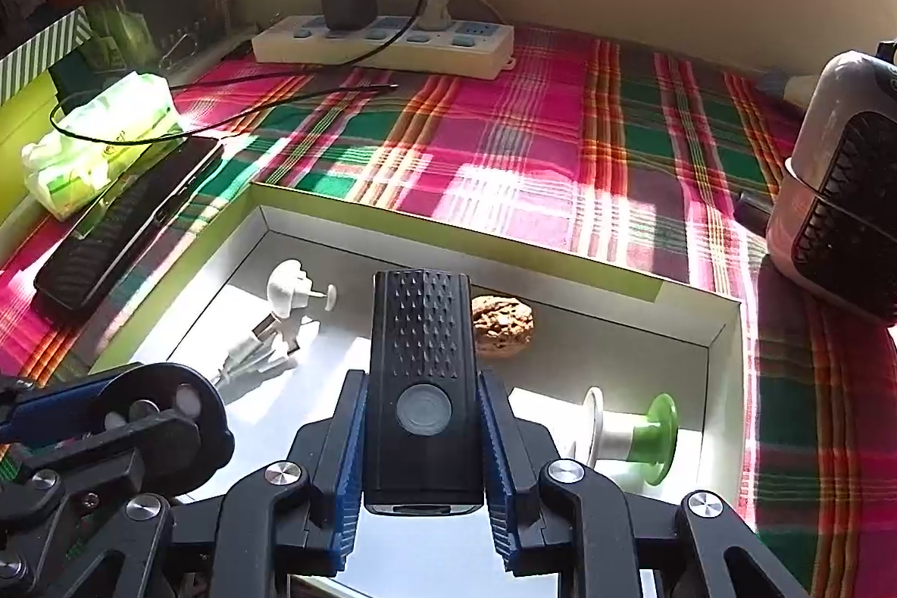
> Would a block dropped immediately to the image-right of the green-ended spool crowd the space between the green-ended spool and the black rectangular light?
no
> Suppose a robot drags the green-ended spool a little to the right. Relative to the image, is that toward the centre or away from the centre?
away from the centre
> Which has less clearance from the photo's bottom edge, the walnut or the green-ended spool?
the green-ended spool
